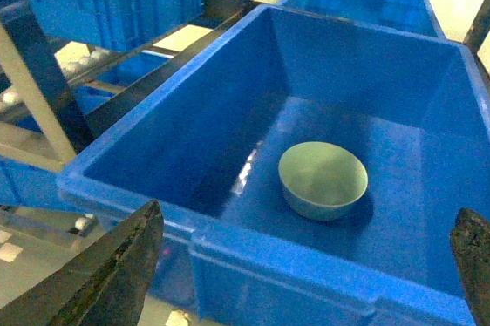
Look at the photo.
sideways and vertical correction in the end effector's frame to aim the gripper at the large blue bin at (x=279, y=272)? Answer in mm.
left by 9 / down by 101
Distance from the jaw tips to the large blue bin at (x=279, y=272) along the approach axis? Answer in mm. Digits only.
61
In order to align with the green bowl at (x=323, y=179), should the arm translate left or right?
right
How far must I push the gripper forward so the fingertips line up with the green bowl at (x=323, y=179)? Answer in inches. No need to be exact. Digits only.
14
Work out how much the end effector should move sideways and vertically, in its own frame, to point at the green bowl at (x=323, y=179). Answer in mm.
right by 53 / down by 248
